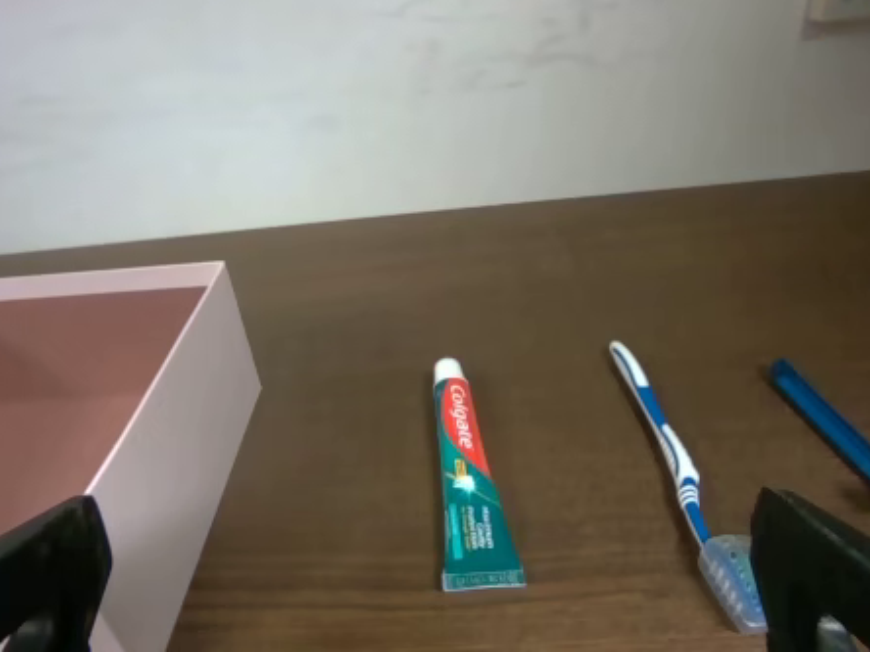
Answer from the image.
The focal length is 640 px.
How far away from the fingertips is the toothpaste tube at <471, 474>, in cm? 21.5 centimeters
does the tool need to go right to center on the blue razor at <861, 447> yes
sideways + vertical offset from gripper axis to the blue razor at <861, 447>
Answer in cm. right 21.5 centimeters, down 12.0 centimeters
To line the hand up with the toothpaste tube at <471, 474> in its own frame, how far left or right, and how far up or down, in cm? right 2.7 centimeters, down 13.1 centimeters
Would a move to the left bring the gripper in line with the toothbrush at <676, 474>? no
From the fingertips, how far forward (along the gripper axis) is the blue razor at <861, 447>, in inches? 6.9 inches
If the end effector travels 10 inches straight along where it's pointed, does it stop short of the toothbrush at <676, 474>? no
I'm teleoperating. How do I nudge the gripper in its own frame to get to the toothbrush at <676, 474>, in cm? right 12.3 centimeters, down 12.8 centimeters, forward 16.4 centimeters
